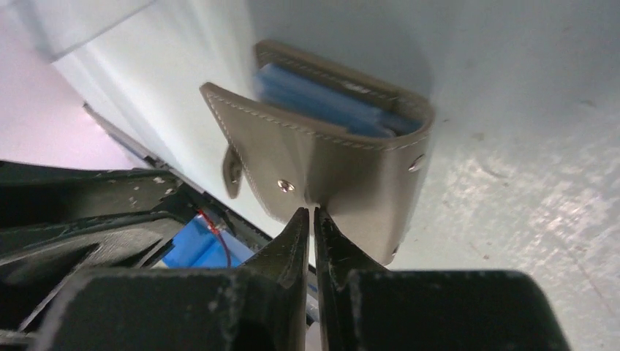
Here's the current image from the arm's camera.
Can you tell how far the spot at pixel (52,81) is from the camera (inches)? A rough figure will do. About 22 inches
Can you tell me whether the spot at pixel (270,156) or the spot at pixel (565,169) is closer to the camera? The spot at pixel (565,169)
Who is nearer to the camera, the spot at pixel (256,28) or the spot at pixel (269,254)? The spot at pixel (269,254)
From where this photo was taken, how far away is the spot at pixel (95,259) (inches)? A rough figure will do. About 6 inches
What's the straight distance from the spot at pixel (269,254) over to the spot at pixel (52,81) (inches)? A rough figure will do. About 26 inches
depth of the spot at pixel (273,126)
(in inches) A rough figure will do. About 4 inches
